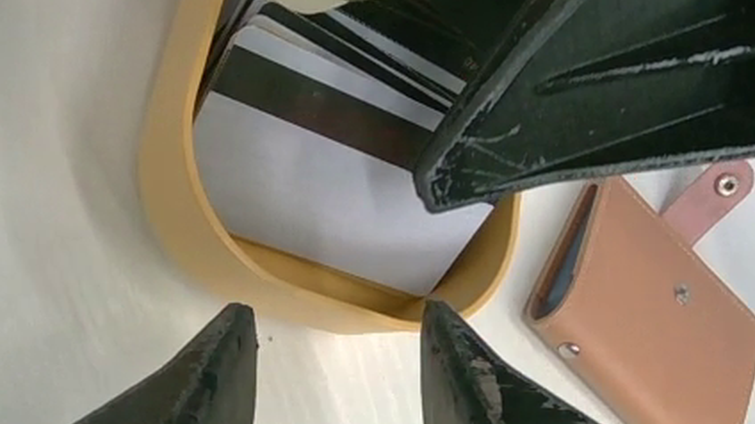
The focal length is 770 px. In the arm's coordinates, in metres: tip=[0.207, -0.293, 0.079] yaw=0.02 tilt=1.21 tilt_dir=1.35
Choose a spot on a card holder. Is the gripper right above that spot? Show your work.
Card holder: pixel (641, 319)
Going straight down, the gripper lands at: (199, 352)
Gap right in the image ≈ 0.164 m
Gap up in the image ≈ 0.017 m
Image right, in the arm's axes = (cos(yaw), sin(yaw)) = (cos(0.02), sin(0.02)) = (1.000, 0.020)
Image up, in the arm's axes = (-sin(yaw), cos(yaw)) = (-0.020, 1.000)
Move = gap right × image right + gap up × image up = 0.164 × (1.000, 0.020) + 0.017 × (-0.020, 1.000) = (0.164, 0.020) m
New position = tip + move = (0.207, -0.293) + (0.164, 0.020) = (0.371, -0.273) m
Distance to move = √(0.164² + 0.020²) = 0.165 m
Lined up (within 0.02 m)? 0.165 ≥ 0.02, so no
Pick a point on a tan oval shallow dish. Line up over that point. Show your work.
Tan oval shallow dish: pixel (300, 293)
Going straight down, the gripper lands at: (199, 352)
Gap right in the image ≈ 0.007 m
Gap up in the image ≈ 0.010 m
Image right, in the arm's axes = (cos(yaw), sin(yaw)) = (cos(0.02), sin(0.02)) = (1.000, 0.020)
Image up, in the arm's axes = (-sin(yaw), cos(yaw)) = (-0.020, 1.000)
Move = gap right × image right + gap up × image up = 0.007 × (1.000, 0.020) + 0.010 × (-0.020, 1.000) = (0.007, 0.010) m
New position = tip + move = (0.207, -0.293) + (0.007, 0.010) = (0.214, -0.283) m
Distance to move = √(0.007² + 0.010²) = 0.012 m
Lined up to begin with (within 0.02 m)? 0.012 < 0.02, so yes
